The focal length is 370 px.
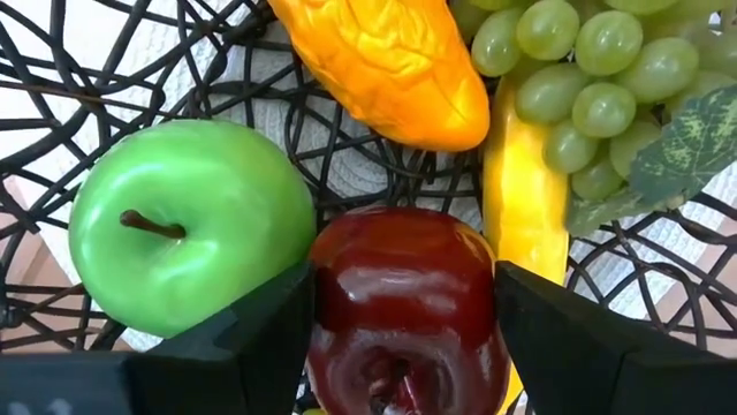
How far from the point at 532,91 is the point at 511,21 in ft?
0.07

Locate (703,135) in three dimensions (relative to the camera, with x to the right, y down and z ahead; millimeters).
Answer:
(89, -20, 99)

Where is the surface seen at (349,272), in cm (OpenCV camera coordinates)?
(-0.6, 1.6, 9.8)

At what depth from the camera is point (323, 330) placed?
9.9cm

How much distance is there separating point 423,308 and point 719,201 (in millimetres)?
174

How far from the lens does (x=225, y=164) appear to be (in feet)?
0.36

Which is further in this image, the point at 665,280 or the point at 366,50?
the point at 665,280

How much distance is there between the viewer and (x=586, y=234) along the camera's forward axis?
0.450 feet

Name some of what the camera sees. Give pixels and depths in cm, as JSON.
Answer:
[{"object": "green apple", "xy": [190, 225], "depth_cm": 10.6}, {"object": "red apple", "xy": [403, 288], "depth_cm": 9.4}, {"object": "orange carrot", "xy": [380, 63], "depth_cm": 10.9}]

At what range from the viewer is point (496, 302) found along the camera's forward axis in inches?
4.08

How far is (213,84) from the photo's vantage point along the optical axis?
0.16 meters

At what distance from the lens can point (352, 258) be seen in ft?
0.33

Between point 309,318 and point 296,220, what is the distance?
35 millimetres

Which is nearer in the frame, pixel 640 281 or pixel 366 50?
pixel 366 50

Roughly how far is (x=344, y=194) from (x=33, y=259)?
16.0cm

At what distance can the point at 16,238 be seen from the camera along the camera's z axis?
0.18 metres

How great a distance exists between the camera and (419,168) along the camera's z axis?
6.90 inches

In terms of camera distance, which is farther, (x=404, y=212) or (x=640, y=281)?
(x=640, y=281)
